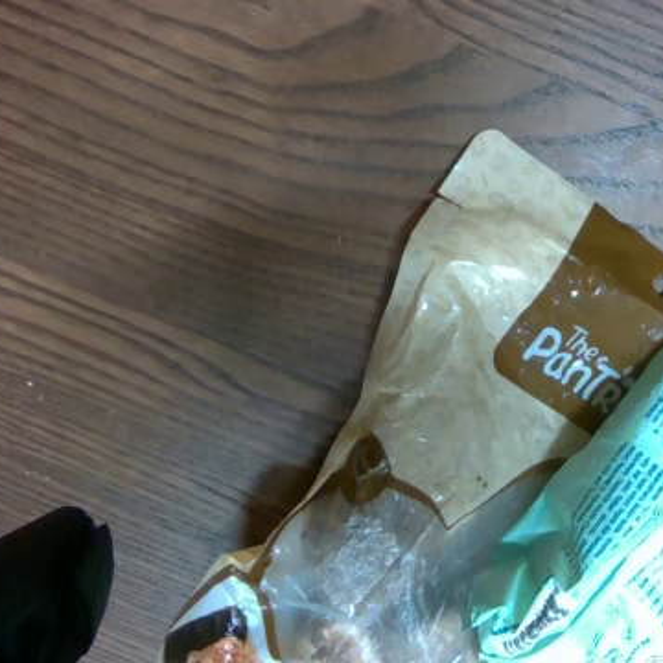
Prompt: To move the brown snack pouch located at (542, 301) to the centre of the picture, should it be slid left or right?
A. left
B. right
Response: A. left

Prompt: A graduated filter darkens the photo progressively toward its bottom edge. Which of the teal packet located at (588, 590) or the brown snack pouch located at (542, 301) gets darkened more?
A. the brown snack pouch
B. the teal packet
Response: B. the teal packet

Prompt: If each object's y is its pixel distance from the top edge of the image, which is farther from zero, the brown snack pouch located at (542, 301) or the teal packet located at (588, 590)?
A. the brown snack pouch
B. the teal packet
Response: B. the teal packet

